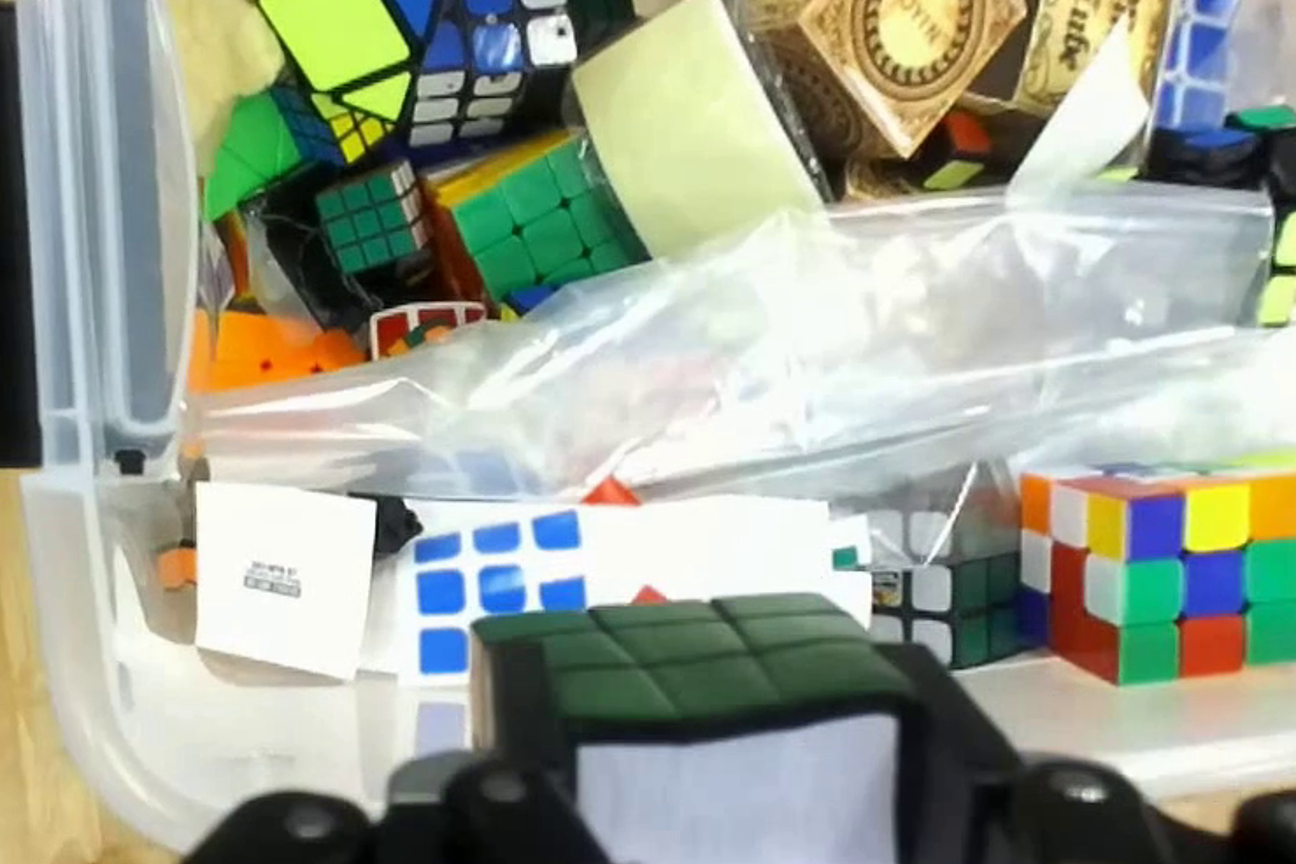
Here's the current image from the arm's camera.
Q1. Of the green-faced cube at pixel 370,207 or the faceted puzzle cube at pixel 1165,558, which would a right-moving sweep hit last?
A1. the faceted puzzle cube

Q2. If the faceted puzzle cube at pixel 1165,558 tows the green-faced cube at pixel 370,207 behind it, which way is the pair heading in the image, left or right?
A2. right

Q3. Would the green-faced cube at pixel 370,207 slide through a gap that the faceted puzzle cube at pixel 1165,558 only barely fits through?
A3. yes

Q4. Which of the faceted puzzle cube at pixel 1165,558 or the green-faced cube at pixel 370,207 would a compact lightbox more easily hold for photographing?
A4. the green-faced cube

